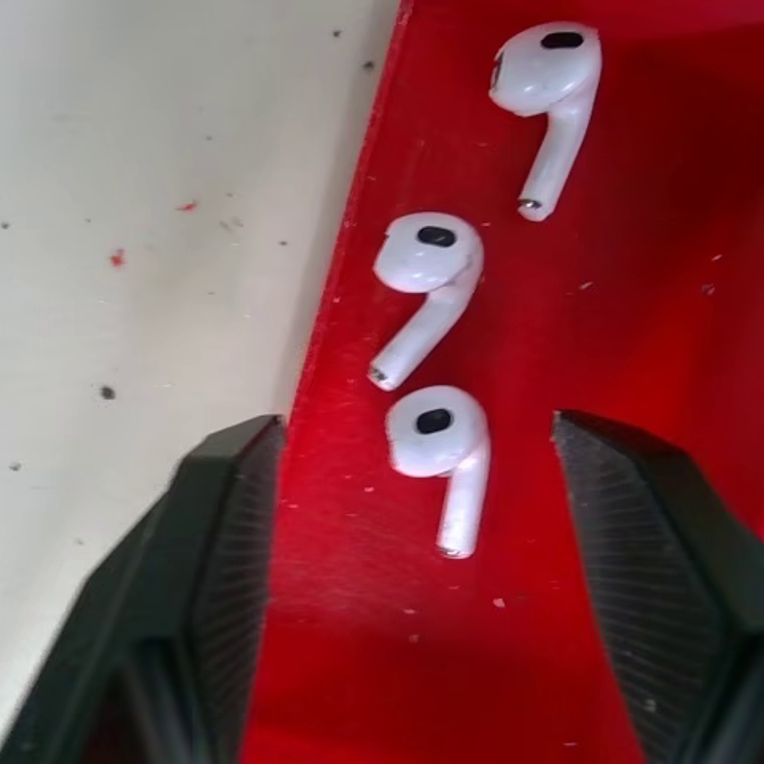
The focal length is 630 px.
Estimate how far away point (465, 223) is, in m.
0.13
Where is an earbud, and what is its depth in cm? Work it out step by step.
Pixel: (433, 253)
Endpoints: (382, 386), (448, 215)
Size in pixels = √((448 - 382)² + (386 - 215)²) = 183 px
Real size ≈ 3.8 cm
Distance = focal length · real size / size in pixels = 630 · 3.8 / 183 = 13.1 cm
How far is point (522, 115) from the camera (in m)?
0.13
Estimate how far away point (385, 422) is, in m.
0.14
